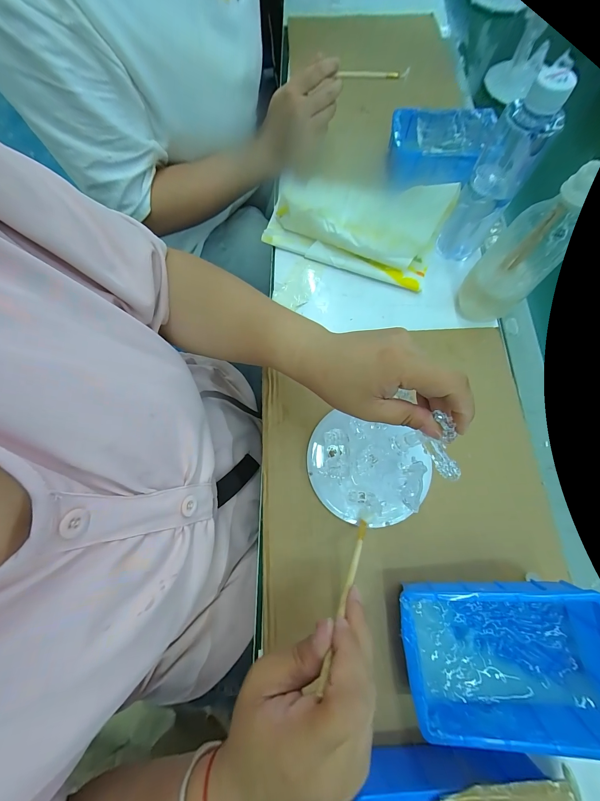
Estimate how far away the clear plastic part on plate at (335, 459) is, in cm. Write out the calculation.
Opposite edges: (339, 429), (333, 480)
True span ≈ 5.4 cm
Span in pixels = √((339 − 333)² + (480 − 429)²) = 51 px
Focal length ≈ 290 px
Depth = focal length × true span / span in pixels = 290 × 5.4 / 51 = 30.7 cm
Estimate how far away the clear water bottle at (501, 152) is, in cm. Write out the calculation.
Opposite edges: (571, 68), (441, 254)
True span ≈ 25.5 cm
Span in pixels = √((571 − 441)² + (254 − 68)²) = 227 px
Depth = focal length × true span / span in pixels = 290 × 25.5 / 227 = 32.6 cm
